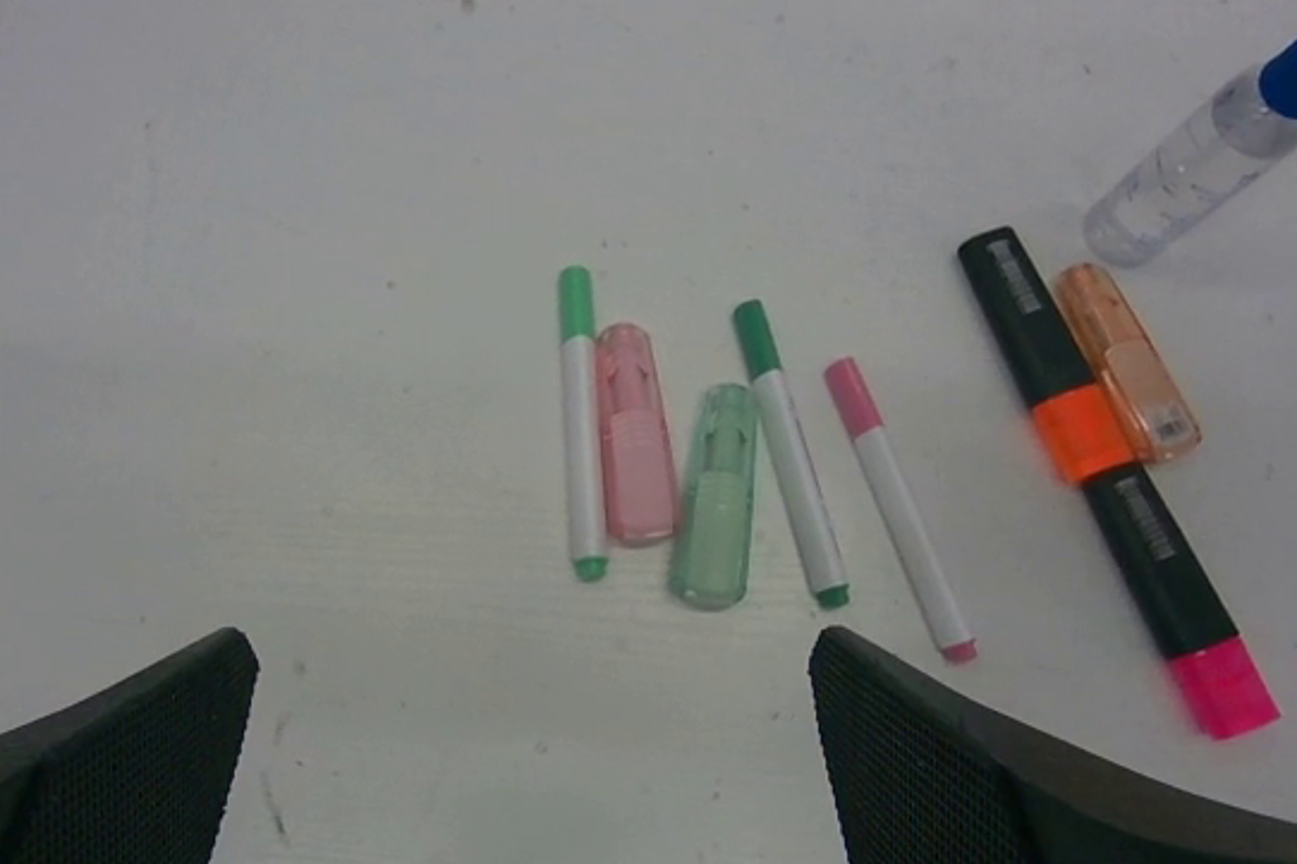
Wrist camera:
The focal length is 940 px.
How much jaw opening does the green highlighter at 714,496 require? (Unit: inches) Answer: 1.0 in
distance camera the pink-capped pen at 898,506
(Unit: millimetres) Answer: 351 mm
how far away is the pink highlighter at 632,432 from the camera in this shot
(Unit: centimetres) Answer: 34.9 cm
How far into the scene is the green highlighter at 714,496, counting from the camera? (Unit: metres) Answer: 0.345 m
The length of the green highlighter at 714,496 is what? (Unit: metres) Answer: 0.087 m
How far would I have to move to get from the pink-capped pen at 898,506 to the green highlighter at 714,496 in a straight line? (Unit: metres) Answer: 0.071 m
